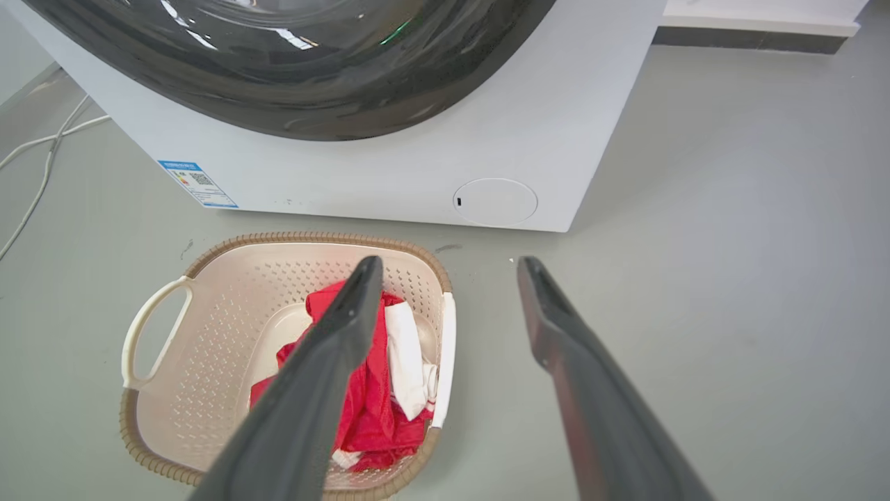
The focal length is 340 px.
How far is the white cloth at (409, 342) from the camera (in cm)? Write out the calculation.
Physical size ≈ 12.6 cm
Edges: (404, 302), (419, 413)
Apparent size = √((419 − 404)² + (413 − 302)²) = 112 px
Depth = focal length × physical size ÷ apparent size = 340 × 12.6 ÷ 112 = 38.2 cm
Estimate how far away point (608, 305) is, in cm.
47.2
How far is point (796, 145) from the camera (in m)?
0.594
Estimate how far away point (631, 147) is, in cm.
62.8
